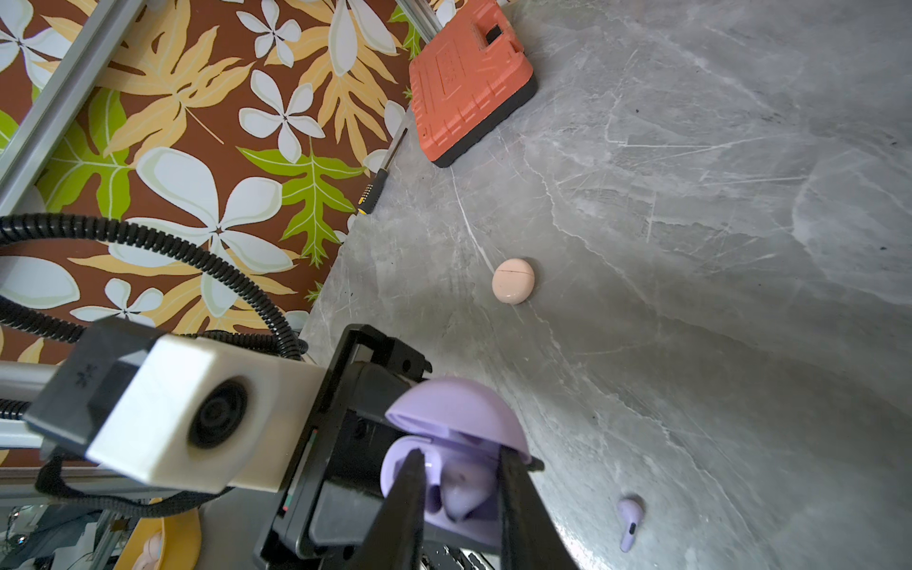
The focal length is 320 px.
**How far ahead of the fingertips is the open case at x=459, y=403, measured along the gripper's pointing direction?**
~11 mm

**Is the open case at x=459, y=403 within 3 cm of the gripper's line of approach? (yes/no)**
yes

